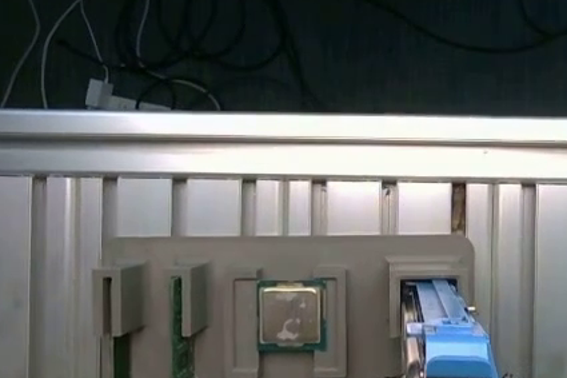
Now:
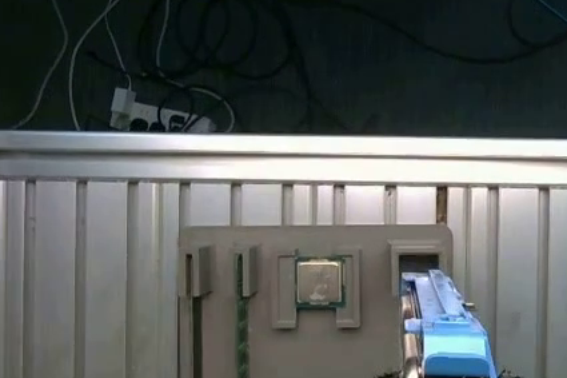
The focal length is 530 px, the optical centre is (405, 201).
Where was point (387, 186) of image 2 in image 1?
[385, 182]
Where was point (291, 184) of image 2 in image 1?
[254, 180]
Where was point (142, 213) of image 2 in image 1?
[51, 217]
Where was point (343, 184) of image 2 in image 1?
[324, 180]
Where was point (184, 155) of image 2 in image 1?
[111, 141]
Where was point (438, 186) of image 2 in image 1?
[453, 182]
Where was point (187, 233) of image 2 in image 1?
[113, 246]
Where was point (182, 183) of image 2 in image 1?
[106, 178]
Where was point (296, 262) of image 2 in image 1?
[259, 287]
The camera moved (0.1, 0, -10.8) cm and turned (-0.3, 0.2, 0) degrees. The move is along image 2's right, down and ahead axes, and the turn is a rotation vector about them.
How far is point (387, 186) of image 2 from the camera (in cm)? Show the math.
In image 1: (385, 182)
Lens distortion: small
Corrected for the turn = (385, 182) rotated by (0.3, -0.2, 0) degrees = (383, 179)
Disparity in y = 179 - 186 = -7 px, too small to triangulate
Estimated depth ≈ 41.3 cm
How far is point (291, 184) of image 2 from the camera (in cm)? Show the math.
In image 1: (254, 180)
Lens distortion: small
Corrected for the turn = (254, 180) rotated by (0.3, -0.2, 0) degrees = (252, 177)
Disparity in x = 252 - 291 = -39 px
Pixels from centre = 252 - 405 = -153 px
Depth = (focal length × move right - pixels from centre × move ahead) / disparity = (530 × 0.1 - (-153) × (-10.8)) / (-39) = (53 - 1652.4) / (-39) = -1599.4 / (-39) = 41.0 cm
